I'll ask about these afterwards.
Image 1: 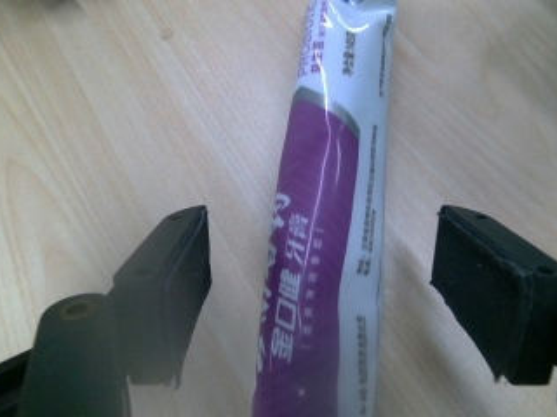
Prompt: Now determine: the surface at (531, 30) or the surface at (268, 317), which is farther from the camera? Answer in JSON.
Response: {"result": "surface at (531, 30)"}

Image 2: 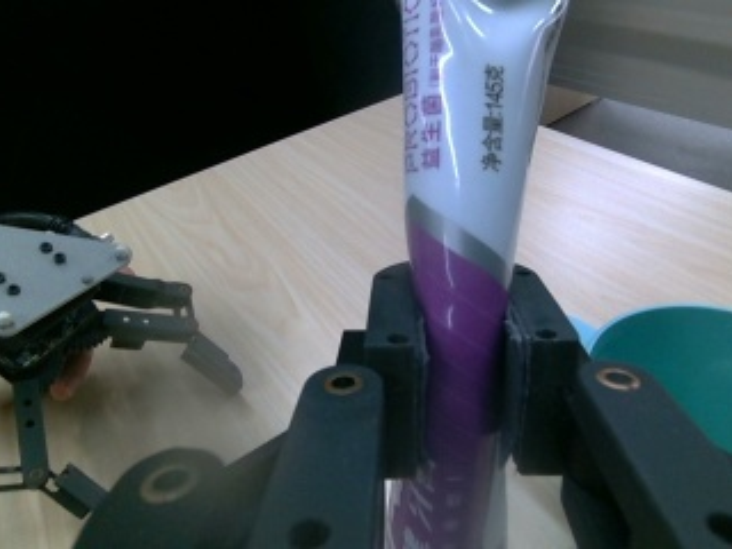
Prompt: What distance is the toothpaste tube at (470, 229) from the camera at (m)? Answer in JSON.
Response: {"result_m": 0.079}

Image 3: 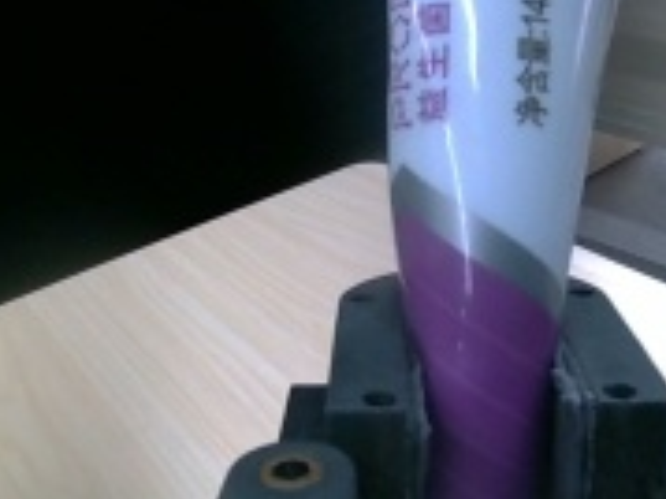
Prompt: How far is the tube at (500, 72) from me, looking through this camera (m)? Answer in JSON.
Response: {"result_m": 0.077}

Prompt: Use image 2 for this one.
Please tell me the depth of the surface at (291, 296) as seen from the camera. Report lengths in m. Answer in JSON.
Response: {"result_m": 0.384}

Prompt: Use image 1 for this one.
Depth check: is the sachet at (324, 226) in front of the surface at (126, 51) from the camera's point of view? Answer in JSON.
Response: {"result": true}

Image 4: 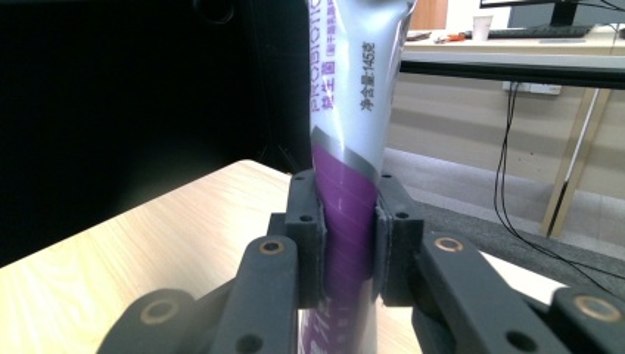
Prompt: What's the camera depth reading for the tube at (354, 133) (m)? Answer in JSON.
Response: {"result_m": 0.080}

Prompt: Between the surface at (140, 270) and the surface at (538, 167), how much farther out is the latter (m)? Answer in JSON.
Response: {"result_m": 0.817}

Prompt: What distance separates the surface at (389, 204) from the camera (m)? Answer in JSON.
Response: {"result_m": 0.084}

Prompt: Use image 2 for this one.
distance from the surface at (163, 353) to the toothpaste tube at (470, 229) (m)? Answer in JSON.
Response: {"result_m": 0.324}

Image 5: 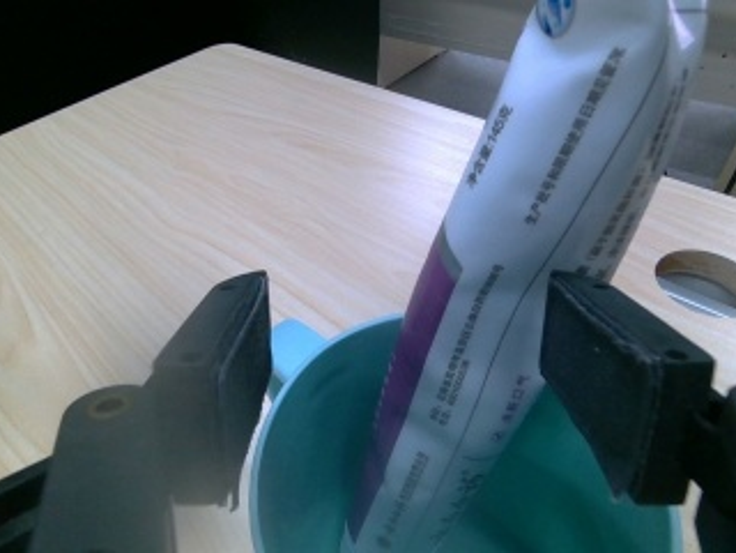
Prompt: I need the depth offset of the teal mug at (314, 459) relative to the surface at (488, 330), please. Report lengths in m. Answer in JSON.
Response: {"result_m": 0.040}

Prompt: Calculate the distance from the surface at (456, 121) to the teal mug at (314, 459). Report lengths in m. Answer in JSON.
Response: {"result_m": 0.340}

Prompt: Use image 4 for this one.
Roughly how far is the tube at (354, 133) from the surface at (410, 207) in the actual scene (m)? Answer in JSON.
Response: {"result_m": 0.024}

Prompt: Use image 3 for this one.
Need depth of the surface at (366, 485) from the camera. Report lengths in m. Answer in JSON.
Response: {"result_m": 0.077}

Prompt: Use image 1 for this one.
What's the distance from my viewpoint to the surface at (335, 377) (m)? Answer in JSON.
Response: {"result_m": 0.093}

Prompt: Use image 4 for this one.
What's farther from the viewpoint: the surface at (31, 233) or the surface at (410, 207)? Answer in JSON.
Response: {"result": "surface at (31, 233)"}

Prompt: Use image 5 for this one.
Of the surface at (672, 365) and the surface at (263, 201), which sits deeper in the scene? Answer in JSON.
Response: {"result": "surface at (263, 201)"}

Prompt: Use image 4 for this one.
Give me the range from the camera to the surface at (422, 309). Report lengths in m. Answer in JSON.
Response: {"result_m": 0.074}

